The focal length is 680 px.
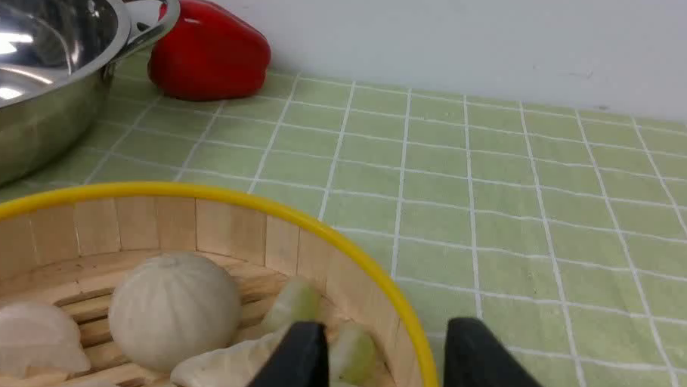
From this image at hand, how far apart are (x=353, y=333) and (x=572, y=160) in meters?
0.281

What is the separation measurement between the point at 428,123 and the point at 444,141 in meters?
0.029

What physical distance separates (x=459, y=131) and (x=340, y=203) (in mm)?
142

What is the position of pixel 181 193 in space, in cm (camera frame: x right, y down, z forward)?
(-7.7, 0.0, 32.8)

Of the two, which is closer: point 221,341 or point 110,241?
point 221,341

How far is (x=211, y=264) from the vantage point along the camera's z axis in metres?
0.290

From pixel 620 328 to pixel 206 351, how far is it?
0.218 meters

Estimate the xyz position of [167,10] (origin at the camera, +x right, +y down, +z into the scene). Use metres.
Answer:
(-0.119, -0.125, 0.471)

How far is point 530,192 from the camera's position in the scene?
46.3 centimetres

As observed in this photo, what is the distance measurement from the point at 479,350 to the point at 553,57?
0.502 metres

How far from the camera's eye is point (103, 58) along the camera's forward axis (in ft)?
1.361

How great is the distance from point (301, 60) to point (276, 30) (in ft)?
0.110

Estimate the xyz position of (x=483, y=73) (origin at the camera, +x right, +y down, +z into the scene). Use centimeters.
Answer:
(11.8, -10.1, 57.5)

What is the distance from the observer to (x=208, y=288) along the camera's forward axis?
0.277 metres

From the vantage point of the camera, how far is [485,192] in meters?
0.459

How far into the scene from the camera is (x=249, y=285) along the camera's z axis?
0.332 metres

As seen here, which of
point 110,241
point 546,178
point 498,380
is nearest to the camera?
point 498,380

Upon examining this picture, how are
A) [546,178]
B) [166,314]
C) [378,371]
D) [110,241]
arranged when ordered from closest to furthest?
[166,314] < [378,371] < [110,241] < [546,178]

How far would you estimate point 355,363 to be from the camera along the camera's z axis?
28.1cm

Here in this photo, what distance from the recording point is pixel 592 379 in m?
0.327

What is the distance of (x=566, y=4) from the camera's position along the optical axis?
0.533 m

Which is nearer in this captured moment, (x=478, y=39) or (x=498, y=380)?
(x=498, y=380)

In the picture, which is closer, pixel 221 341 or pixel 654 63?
pixel 221 341
